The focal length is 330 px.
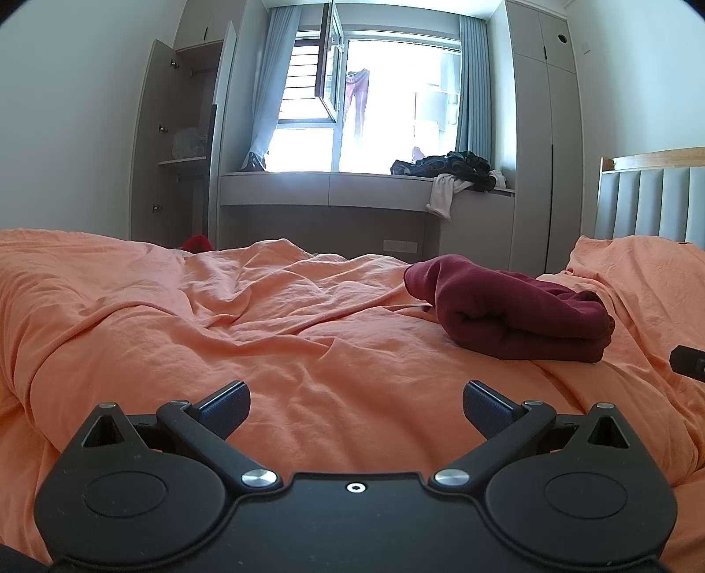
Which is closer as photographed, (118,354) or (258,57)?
(118,354)

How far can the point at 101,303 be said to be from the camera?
11.41 inches

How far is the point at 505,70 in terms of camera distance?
1.746m

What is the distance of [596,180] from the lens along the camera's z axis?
1655 mm

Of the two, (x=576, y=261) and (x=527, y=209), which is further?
(x=527, y=209)

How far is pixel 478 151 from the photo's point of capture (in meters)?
2.213

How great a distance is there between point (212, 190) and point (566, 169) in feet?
7.593

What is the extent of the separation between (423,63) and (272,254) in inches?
109.95

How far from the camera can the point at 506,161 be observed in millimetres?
1939

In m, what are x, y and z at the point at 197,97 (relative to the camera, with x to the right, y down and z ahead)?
(-1.335, -1.730, 2.083)

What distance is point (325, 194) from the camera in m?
1.911

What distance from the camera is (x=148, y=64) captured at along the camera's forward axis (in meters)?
1.421

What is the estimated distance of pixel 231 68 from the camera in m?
1.676

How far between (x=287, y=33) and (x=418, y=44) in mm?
1131

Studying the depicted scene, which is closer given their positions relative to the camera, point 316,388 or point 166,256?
point 316,388

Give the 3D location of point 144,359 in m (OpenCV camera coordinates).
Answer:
(-0.164, 0.041, 0.212)

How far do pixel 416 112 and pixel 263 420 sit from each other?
303.2cm

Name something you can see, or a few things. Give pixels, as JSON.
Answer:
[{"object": "rumpled orange duvet", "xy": [273, 334]}]
